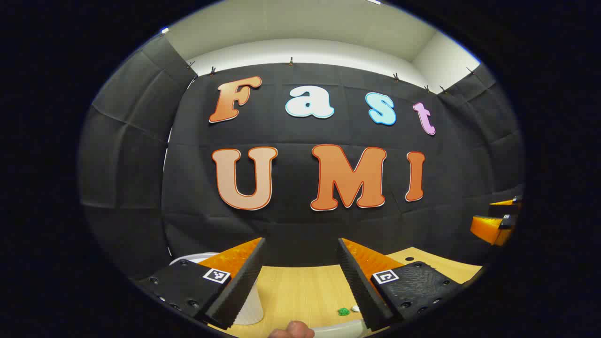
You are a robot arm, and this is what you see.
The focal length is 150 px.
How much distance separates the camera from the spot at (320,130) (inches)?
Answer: 20.9 inches
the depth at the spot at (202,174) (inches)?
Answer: 19.5 inches
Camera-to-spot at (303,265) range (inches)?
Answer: 19.8 inches
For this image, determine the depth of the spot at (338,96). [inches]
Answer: 21.4 inches
